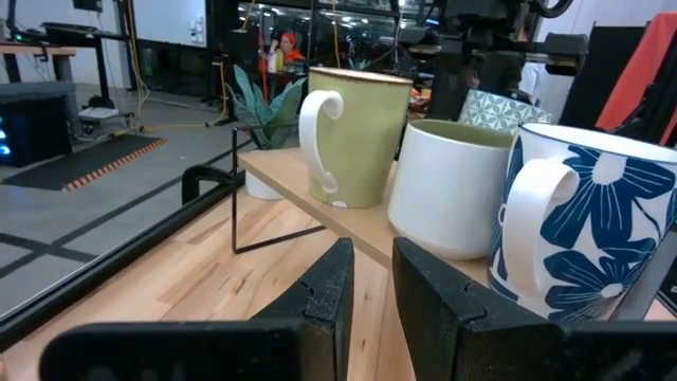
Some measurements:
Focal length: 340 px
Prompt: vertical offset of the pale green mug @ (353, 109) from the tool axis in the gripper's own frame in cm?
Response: 2.3 cm up

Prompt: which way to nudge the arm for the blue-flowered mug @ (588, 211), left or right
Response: Right

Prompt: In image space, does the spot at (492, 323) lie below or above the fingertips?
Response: Below

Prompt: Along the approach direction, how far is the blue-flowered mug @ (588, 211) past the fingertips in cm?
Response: 5.4 cm

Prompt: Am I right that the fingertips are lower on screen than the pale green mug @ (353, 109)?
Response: Yes

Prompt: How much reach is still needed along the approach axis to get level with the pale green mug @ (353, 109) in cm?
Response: 19.5 cm

